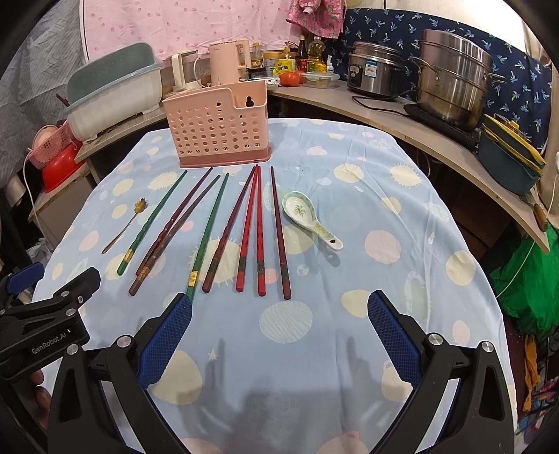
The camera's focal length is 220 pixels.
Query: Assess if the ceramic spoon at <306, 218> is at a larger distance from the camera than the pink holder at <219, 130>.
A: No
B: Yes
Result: A
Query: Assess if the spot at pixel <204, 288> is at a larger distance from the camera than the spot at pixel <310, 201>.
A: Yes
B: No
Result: B
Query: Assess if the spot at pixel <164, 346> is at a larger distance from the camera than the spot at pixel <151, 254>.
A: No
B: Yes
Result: A
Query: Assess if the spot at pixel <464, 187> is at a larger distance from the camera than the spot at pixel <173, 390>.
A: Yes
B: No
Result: A
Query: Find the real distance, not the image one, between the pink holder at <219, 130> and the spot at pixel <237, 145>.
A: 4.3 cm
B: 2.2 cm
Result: A
